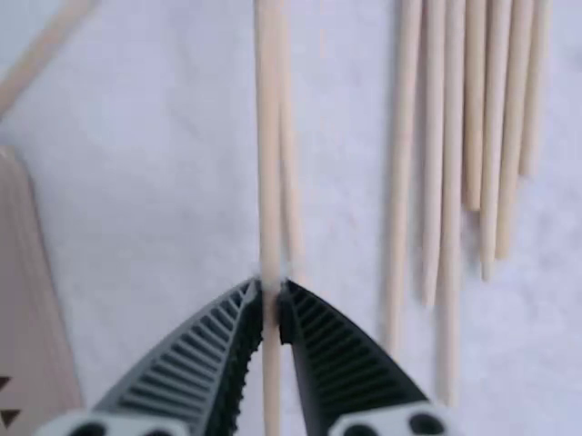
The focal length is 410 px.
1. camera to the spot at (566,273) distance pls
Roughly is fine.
16 cm
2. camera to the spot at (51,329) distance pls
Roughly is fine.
17 cm
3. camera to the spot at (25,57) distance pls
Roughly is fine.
14 cm
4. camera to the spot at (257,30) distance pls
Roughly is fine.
13 cm
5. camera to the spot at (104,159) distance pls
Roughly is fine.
15 cm
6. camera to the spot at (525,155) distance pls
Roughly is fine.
14 cm
